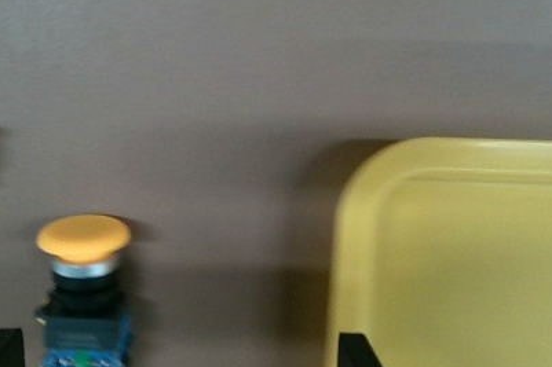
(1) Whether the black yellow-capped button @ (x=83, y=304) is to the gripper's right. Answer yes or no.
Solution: no
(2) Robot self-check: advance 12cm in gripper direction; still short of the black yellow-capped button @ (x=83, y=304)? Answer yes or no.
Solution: no
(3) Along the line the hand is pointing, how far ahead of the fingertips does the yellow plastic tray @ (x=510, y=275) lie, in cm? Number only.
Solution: 8.5
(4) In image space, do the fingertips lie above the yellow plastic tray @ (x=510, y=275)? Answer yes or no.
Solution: no
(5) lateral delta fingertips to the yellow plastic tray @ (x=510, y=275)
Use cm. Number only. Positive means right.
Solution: 14.8
